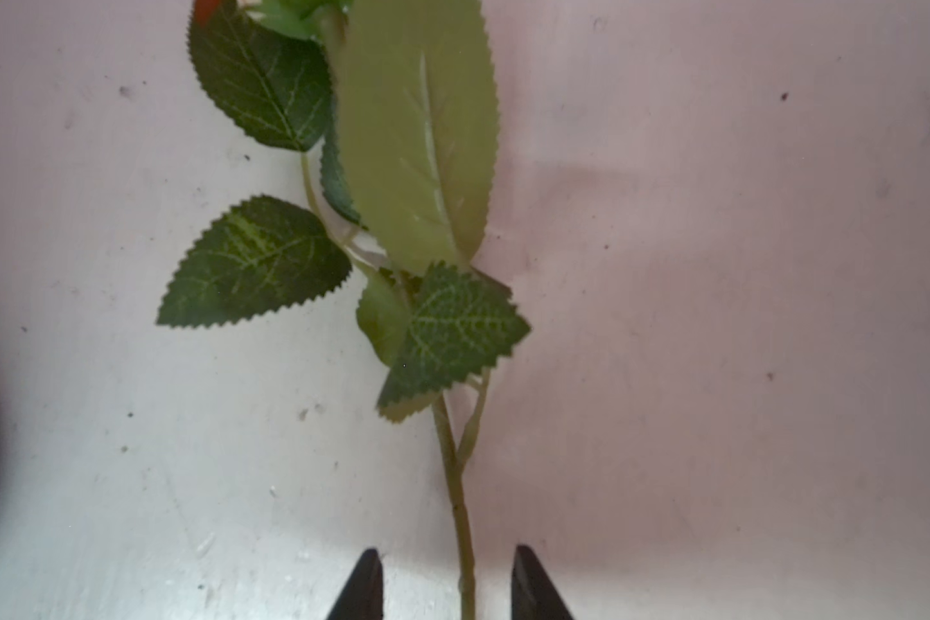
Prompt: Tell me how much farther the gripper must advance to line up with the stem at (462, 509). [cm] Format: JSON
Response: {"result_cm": 2.5}

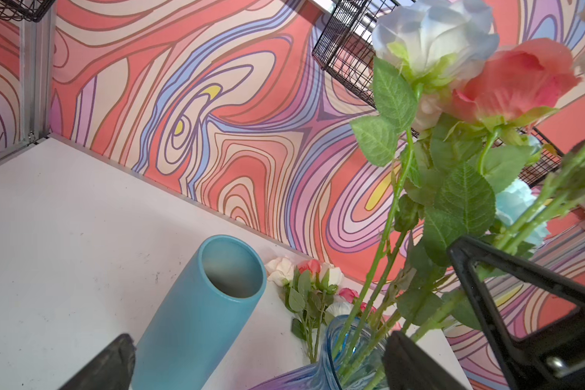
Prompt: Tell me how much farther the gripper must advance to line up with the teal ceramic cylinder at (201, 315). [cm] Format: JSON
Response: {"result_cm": 9.5}

